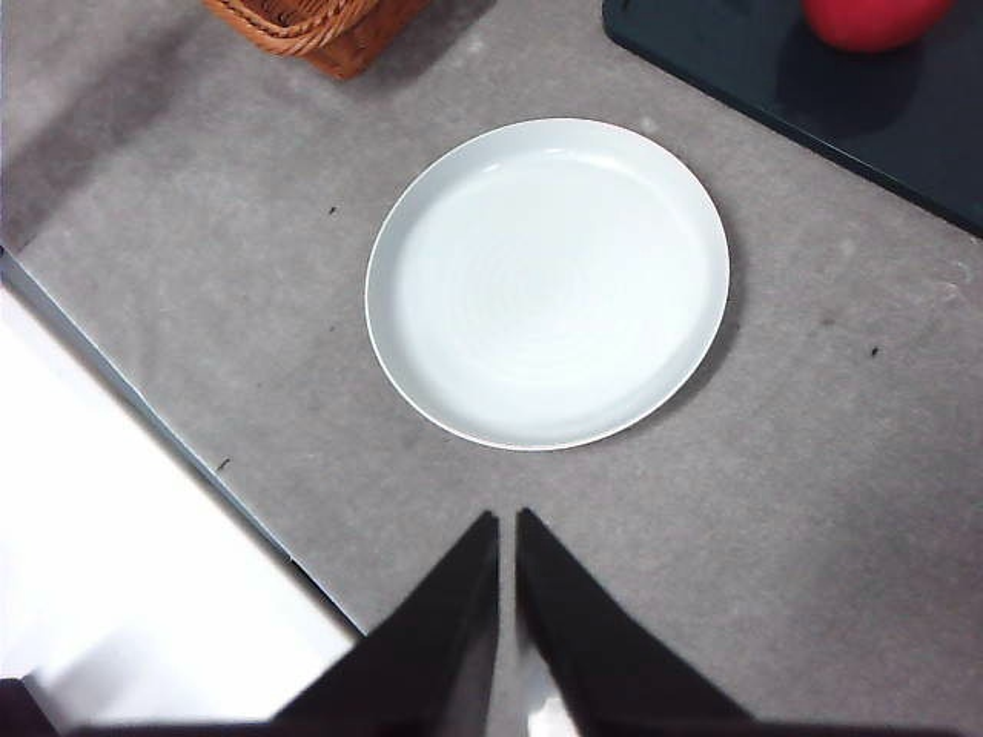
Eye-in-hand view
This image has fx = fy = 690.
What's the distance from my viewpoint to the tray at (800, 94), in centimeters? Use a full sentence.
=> From the lens, the tray at (800, 94) is about 36.8 centimeters away.
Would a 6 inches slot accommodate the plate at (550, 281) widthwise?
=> nope
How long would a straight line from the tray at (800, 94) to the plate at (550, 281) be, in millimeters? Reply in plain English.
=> Straight-line distance, the tray at (800, 94) to the plate at (550, 281): 166 millimeters.
